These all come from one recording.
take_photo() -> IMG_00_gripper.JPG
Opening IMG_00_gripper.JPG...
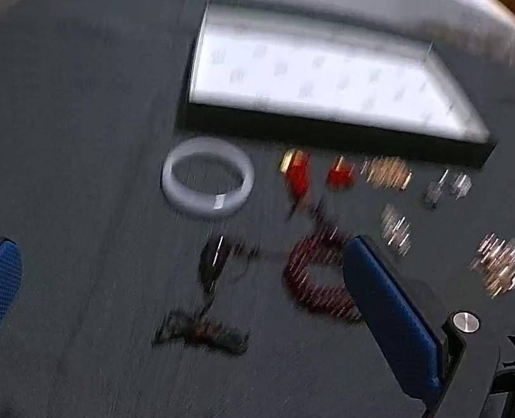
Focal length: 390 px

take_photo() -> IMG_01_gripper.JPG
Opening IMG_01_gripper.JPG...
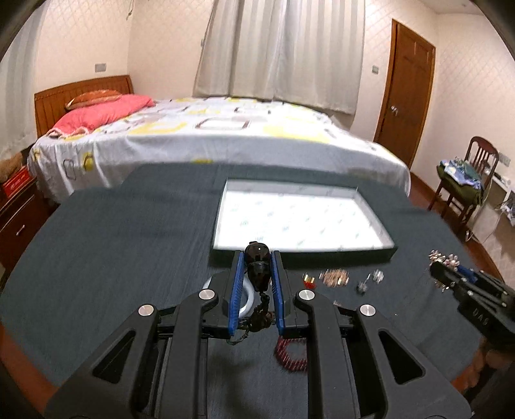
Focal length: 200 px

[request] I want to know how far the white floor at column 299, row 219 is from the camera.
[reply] 15.4 inches
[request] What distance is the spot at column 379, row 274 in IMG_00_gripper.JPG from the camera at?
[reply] 3.9 inches
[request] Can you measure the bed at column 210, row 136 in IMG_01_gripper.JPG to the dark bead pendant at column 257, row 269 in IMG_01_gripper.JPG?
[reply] 23.8 inches
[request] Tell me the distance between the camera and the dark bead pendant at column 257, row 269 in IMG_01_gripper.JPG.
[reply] 4.5 inches
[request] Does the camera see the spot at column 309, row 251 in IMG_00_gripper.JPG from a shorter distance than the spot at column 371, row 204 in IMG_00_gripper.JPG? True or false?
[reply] true
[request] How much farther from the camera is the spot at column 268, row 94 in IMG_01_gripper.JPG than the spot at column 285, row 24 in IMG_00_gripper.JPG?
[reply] 48.3 inches
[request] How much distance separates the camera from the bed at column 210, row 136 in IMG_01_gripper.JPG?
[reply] 24.6 inches
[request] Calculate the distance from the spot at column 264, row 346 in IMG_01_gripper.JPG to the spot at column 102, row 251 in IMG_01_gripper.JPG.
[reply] 11.8 inches
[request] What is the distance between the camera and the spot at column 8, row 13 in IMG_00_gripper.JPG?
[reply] 16.3 inches
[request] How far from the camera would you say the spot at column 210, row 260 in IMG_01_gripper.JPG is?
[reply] 11.5 inches
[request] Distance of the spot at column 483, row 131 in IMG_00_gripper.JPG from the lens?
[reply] 15.2 inches
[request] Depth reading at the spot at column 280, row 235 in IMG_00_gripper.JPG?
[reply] 11.2 inches
